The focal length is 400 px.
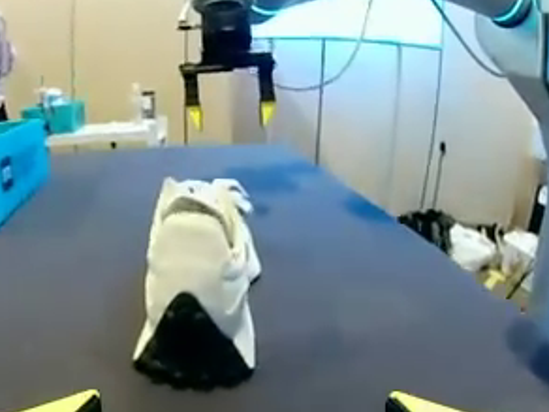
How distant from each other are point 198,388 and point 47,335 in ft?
0.49

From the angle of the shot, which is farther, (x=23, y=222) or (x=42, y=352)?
(x=23, y=222)

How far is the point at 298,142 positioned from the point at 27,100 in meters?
1.81

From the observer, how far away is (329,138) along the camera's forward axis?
2459 millimetres

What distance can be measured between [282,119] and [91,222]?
1962mm

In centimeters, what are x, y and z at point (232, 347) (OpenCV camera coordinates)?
(-2.9, 9.8, 26.4)

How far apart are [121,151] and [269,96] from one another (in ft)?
2.22

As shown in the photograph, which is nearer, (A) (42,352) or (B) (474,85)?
(A) (42,352)

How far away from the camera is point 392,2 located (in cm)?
157.9

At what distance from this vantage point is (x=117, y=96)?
2286 mm

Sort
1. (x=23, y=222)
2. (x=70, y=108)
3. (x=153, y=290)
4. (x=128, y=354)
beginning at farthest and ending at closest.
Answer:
(x=70, y=108)
(x=23, y=222)
(x=128, y=354)
(x=153, y=290)

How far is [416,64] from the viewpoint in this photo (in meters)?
2.34

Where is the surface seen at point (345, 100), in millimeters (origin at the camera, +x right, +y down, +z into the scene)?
(439, -655, 2385)

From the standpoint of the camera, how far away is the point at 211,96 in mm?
2339

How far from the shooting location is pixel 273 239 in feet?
1.74

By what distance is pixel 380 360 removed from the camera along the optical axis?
0.30m

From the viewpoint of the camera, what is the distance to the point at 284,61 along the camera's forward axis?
2.29 metres

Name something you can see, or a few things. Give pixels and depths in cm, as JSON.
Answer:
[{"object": "shoe", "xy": [196, 281], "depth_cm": 24.4}]
